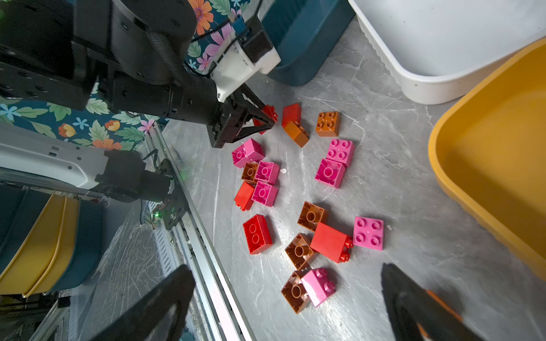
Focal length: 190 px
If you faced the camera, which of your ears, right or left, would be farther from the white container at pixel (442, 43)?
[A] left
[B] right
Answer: B
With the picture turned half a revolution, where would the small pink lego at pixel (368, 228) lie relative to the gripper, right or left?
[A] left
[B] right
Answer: A
